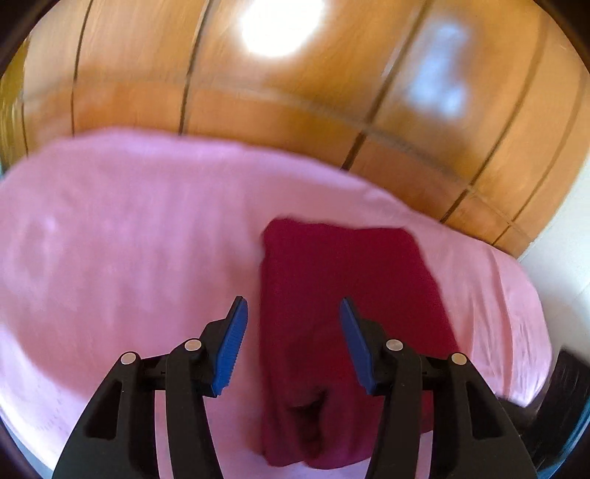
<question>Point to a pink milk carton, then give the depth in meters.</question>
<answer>not in view</answer>
<question>Camera-wise, the spot at (392, 371) or the pink sheet near (129, 240), which is closer?</question>
<answer>spot at (392, 371)</answer>
